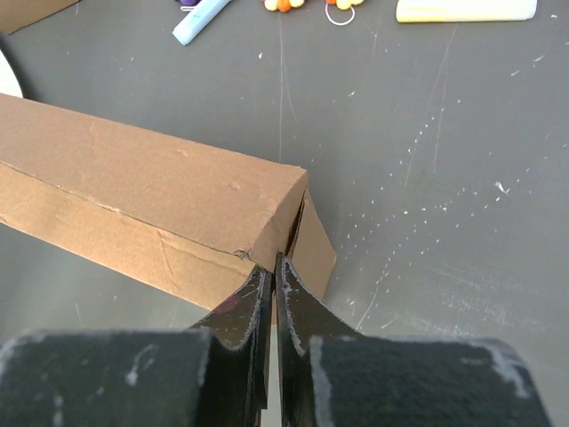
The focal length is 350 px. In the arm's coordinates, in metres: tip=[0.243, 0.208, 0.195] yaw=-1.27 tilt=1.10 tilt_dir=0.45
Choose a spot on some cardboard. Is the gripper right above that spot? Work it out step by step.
Cardboard: at (179, 213)
Spot straight below the gripper: (275, 263)
Gap right in the picture ≈ -0.034 m
Gap up in the picture ≈ 0.018 m
Picture right, in the arm's axes = (cos(yaw), sin(yaw)) = (cos(-1.27), sin(-1.27)) = (0.296, -0.955)
Picture up, in the arm's axes = (-sin(yaw), cos(yaw)) = (0.955, 0.296)
Move = gap right × picture right + gap up × picture up = -0.034 × (0.296, -0.955) + 0.018 × (0.955, 0.296) = (0.007, 0.038) m
Goal = tip + move = (0.243, 0.208) + (0.007, 0.038) = (0.250, 0.246) m
Distance to move = √(0.007² + 0.038²) = 0.039 m
Lined up (within 0.02 m)? 0.039 ≥ 0.02, so no
